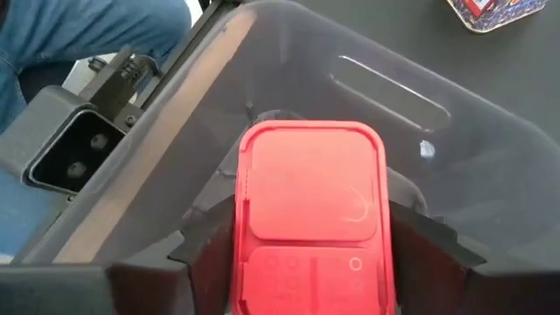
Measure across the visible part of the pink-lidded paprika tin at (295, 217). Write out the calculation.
Real span ≈ 4.7 cm
Opposite edges: (235, 217), (389, 217)
Span in the image = 389 - 235 = 154 px
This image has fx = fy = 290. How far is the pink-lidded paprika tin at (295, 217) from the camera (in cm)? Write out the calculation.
Distance from the camera = focal length * real span / span in the image = 290 * 4.7 / 154 = 8.9 cm
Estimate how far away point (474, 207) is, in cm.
16.9
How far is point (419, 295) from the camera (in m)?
0.073
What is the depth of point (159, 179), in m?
0.175
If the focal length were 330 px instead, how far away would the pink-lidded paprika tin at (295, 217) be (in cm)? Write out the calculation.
Distance from the camera = focal length * real span / span in the image = 330 * 4.7 / 154 = 10.1 cm
